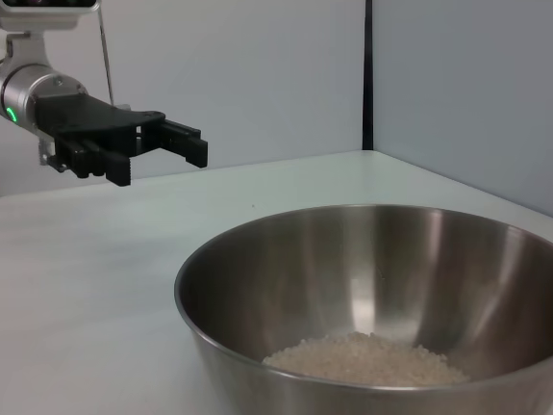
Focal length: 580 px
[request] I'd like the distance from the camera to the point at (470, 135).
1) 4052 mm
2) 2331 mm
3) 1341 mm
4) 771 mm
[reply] 4
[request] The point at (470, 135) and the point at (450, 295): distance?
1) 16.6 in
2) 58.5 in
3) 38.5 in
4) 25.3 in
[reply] 1
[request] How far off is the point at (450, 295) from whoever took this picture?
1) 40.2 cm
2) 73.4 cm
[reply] 1
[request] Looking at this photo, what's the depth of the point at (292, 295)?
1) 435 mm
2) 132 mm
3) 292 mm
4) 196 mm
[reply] 1
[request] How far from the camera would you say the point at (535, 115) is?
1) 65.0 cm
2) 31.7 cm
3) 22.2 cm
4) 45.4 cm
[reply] 1
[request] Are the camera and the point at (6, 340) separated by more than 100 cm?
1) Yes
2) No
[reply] 2
